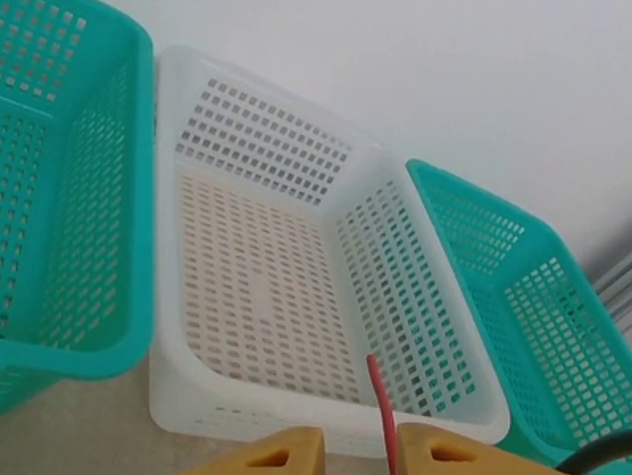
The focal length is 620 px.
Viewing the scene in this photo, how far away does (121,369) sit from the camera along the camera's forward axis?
0.287 meters

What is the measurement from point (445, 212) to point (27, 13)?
0.459 m

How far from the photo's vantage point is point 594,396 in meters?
0.650

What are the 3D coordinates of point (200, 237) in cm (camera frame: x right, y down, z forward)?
(-9.8, 0.0, 53.7)

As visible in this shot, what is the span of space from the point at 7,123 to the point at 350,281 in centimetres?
32.4

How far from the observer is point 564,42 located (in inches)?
26.45

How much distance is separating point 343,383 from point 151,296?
0.773 ft

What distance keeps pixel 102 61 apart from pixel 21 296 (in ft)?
0.705

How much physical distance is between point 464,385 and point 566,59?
424 millimetres

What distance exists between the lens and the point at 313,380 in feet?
1.629

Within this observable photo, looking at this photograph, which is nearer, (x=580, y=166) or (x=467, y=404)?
(x=467, y=404)

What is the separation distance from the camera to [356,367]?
0.536 metres

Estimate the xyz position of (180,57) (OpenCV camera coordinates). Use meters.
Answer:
(-0.113, -0.151, 0.523)

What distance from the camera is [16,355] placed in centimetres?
26.3

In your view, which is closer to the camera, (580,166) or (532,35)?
(532,35)

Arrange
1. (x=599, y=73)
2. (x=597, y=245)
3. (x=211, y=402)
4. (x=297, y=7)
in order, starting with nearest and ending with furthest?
(x=211, y=402), (x=297, y=7), (x=599, y=73), (x=597, y=245)

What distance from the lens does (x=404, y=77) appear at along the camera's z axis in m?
0.670

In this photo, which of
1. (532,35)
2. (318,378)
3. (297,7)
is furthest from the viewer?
(532,35)

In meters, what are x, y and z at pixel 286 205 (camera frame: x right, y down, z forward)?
(-0.029, -0.033, 0.643)

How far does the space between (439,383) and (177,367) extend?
0.245 meters

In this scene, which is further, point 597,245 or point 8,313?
point 597,245

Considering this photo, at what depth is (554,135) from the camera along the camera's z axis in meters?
0.767

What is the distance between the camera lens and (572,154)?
2.608ft
